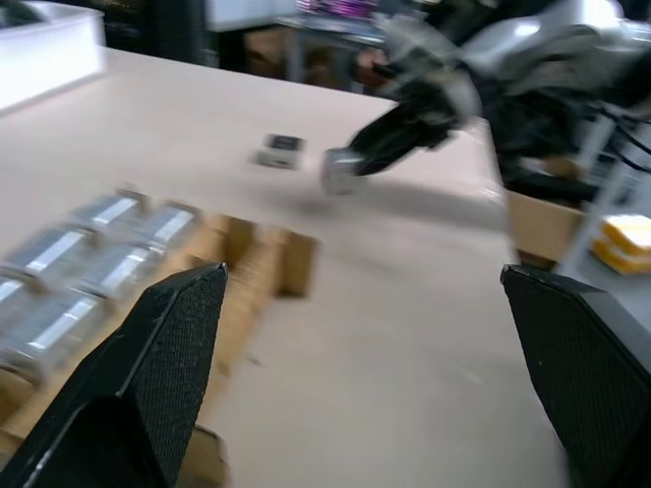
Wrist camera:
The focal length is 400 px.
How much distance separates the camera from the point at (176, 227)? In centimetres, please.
25.7 centimetres
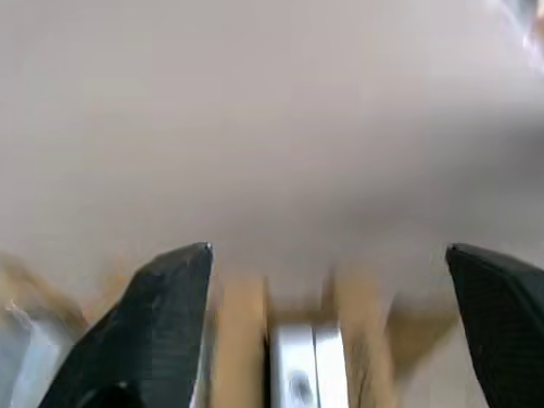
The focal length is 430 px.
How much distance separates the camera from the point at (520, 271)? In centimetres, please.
7.3 centimetres
